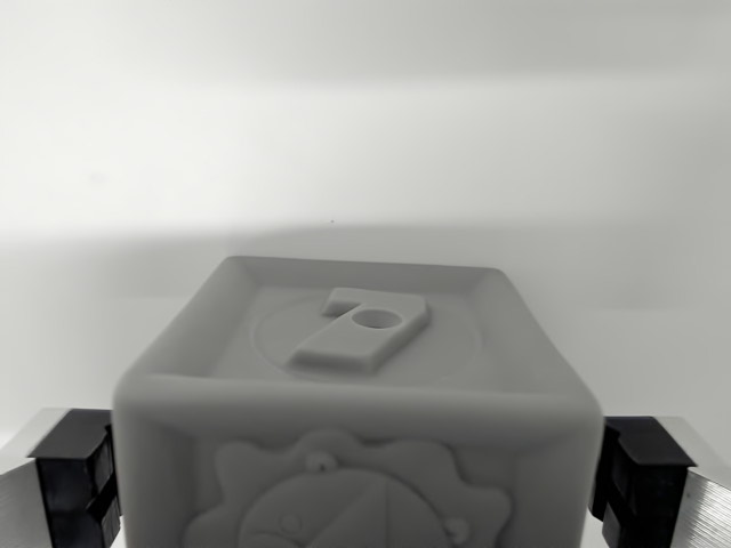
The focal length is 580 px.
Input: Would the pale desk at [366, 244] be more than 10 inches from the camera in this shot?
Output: no
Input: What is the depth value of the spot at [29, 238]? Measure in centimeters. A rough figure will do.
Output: 11 centimeters
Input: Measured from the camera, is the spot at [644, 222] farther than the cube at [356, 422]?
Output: yes
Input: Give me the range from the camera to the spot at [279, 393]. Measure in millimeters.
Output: 68 millimeters
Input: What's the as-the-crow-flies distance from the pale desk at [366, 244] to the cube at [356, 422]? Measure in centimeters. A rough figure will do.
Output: 5 centimeters
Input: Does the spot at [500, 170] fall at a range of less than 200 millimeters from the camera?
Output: yes
